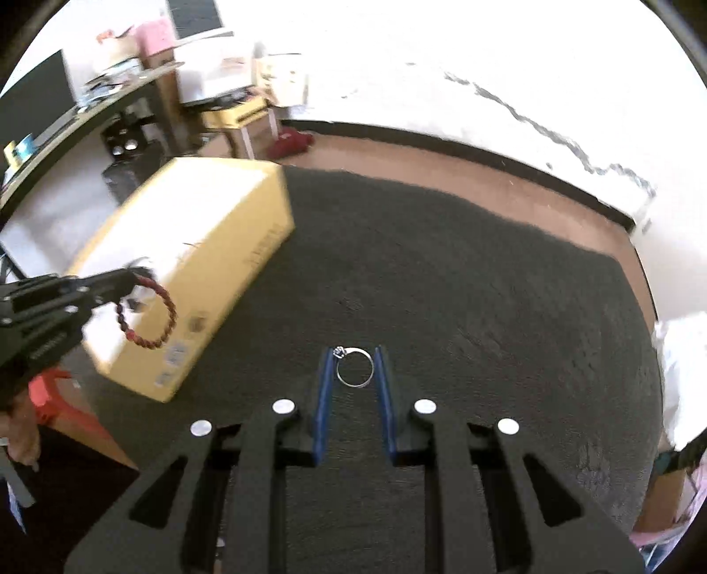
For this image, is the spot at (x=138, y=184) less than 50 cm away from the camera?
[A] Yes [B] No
[B] No
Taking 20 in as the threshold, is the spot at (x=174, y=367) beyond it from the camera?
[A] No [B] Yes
[A] No
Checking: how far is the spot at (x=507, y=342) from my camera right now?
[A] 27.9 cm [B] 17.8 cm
[A] 27.9 cm
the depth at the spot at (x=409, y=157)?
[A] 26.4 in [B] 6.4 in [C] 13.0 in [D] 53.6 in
[D] 53.6 in
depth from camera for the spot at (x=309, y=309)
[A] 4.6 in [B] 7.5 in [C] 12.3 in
[C] 12.3 in
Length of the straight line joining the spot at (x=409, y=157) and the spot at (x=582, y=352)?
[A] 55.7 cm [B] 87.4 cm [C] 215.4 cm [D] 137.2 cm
[D] 137.2 cm
